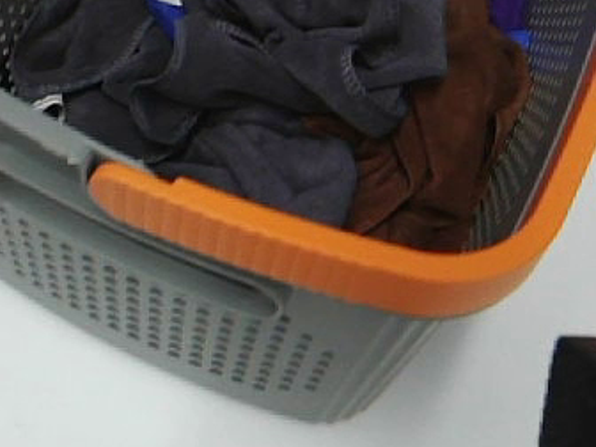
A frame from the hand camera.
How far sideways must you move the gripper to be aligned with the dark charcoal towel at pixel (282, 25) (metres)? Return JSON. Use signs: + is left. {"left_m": -0.02}
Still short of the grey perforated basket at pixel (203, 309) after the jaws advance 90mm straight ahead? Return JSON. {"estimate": true}
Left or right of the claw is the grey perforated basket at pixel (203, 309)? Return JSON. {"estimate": "left"}
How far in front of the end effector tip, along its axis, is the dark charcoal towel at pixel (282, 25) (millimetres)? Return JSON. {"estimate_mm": 336}
